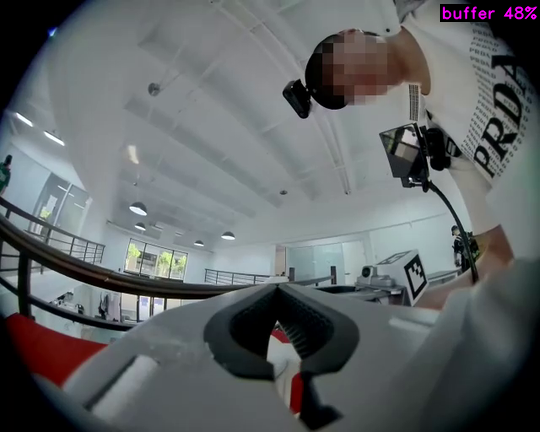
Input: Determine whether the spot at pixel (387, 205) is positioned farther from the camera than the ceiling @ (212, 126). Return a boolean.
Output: True
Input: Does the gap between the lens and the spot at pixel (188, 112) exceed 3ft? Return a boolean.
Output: True
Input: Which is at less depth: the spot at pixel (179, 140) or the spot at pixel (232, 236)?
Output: spot at pixel (179, 140)
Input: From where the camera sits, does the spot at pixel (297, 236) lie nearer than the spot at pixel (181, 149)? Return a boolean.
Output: False
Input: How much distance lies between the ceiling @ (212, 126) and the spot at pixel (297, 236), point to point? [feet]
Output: 14.0
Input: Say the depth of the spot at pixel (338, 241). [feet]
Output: 16.7
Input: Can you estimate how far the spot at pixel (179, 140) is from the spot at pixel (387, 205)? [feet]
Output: 20.0
